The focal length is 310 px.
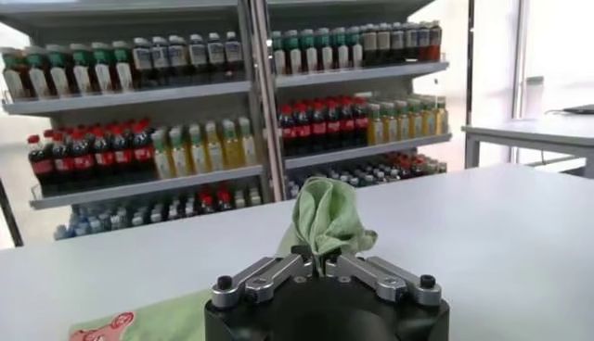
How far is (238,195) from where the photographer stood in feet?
4.696

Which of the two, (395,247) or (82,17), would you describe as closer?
(395,247)

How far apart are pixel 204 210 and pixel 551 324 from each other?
1.233 meters

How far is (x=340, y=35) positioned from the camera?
1354 millimetres

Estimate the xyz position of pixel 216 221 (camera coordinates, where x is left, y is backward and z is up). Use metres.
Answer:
(0.154, -0.585, -0.089)

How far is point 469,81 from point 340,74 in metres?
0.609

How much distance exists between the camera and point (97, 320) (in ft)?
1.111

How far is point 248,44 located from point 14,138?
1.298 metres

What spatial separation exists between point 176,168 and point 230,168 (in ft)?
0.717

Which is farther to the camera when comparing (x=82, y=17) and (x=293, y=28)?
(x=293, y=28)

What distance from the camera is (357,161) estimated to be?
1.708 metres

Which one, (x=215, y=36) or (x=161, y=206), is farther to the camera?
(x=161, y=206)

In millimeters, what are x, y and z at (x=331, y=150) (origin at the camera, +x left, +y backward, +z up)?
(-161, -1429, 116)

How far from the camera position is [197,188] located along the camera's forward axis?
4.829ft

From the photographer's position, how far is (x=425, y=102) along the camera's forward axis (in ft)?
4.944

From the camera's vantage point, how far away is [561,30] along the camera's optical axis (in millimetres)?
2276

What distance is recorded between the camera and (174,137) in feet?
4.064

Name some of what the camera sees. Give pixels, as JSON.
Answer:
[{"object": "green cloth", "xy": [325, 215]}]
